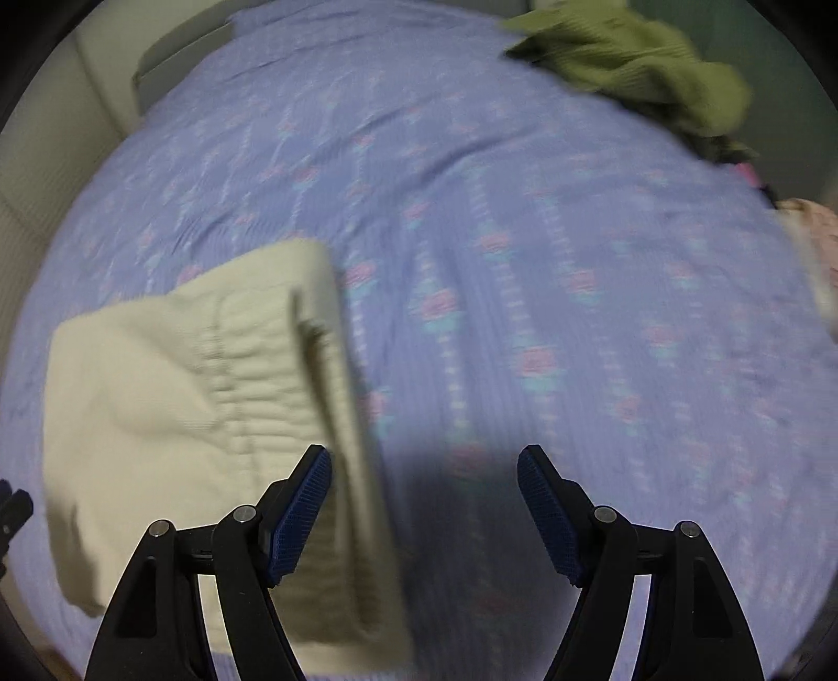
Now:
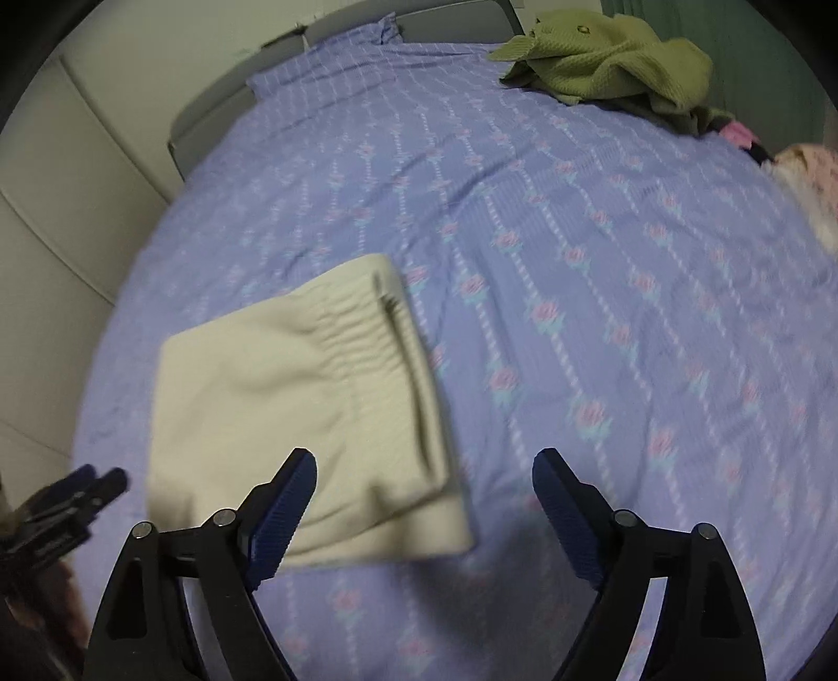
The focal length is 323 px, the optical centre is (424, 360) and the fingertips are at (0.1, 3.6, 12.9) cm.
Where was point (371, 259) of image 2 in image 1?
[299, 248]
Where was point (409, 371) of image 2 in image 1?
[330, 430]
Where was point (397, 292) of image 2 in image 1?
[328, 307]
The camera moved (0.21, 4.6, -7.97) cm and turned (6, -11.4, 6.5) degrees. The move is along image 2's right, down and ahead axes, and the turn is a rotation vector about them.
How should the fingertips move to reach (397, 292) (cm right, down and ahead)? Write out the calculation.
Same point in image 1: (328, 307)
Lens distortion: small
With the camera's turn undone = (328, 307) rotated by (-6, 11.4, -6.5) degrees = (392, 350)
Disparity in y = 350 - 292 = 58 px
Pixels from centre = 350 - 360 = -10 px
Depth = (focal length · move down - pixels from centre · move ahead) / disparity = (323 · 4.6 - (-10) · (-7.97)) / 58 = (1485.8 - 79.7) / 58 = 1406.1 / 58 = 24.2 cm
Right of the camera ≈ -2.0 cm
Down from the camera ≈ -5.3 cm
From the fingertips = (right, down, depth) - fingertips = (-2.0, -5.3, 24.2) - (0.1, 3.6, 12.9) = (-2.1, -8.9, 11.3) cm
Between the fingers? no
